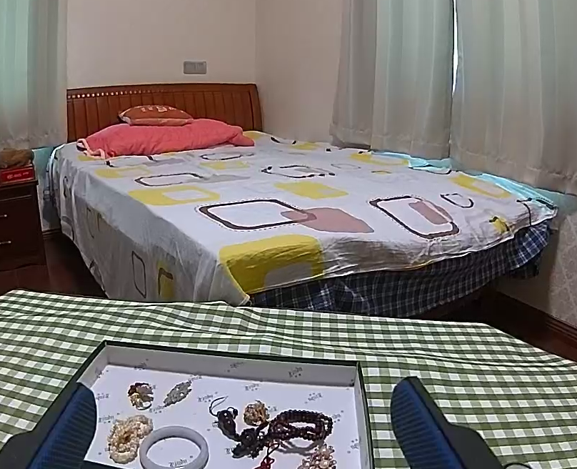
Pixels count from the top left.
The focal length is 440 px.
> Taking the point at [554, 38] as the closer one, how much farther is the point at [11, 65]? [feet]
2.2 ft.
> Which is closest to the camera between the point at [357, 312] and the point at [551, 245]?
The point at [357, 312].
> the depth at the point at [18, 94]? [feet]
6.9 ft.
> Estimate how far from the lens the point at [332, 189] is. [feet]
4.5 ft.
